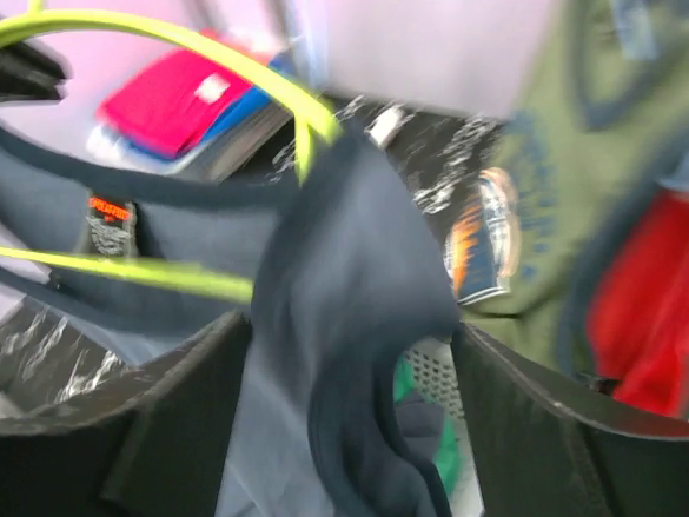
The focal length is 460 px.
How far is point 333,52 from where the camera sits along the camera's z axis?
838 mm

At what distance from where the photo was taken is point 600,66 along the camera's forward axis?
12.33 inches

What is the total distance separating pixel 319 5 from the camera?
0.78 m

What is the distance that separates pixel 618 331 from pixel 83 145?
856 mm

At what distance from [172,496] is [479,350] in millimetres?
75

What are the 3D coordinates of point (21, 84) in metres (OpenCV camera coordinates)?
(-0.175, -0.095, 0.255)

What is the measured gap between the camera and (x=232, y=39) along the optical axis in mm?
911

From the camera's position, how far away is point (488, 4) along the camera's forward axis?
0.62m

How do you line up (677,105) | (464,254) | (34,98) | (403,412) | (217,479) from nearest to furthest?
(217,479)
(677,105)
(34,98)
(403,412)
(464,254)

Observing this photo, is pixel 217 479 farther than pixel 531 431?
Yes

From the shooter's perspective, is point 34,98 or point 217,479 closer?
point 217,479

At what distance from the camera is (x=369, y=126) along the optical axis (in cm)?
81.7

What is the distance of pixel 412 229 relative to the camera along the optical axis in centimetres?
14.8

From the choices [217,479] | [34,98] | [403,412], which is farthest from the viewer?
[403,412]

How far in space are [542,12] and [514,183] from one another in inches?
11.22

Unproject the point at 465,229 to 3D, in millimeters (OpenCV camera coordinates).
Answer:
(139, -34, 528)

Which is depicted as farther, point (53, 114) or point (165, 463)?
point (53, 114)

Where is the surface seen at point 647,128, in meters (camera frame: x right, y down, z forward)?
(0.144, -0.062, 0.216)

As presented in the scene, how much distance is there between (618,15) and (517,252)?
0.20 meters

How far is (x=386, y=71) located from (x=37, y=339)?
0.70 meters

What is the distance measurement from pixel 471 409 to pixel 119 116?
32.21 inches

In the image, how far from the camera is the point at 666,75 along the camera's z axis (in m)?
0.20

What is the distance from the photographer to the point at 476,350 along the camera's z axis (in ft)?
0.39
